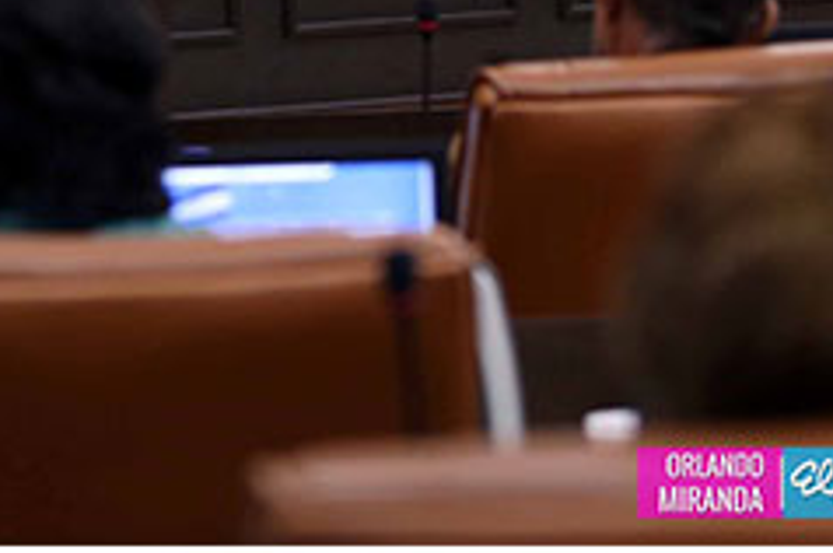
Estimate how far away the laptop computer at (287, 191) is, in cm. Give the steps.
Opposite edges: (169, 194), (440, 194)
Actual size ≈ 20.1 cm
Size in the image = 440 - 169 = 271 px
Focal length ≈ 6320 px
Depth = focal length * actual size / size in the image = 6320 * 20.1 / 271 = 468.8 cm
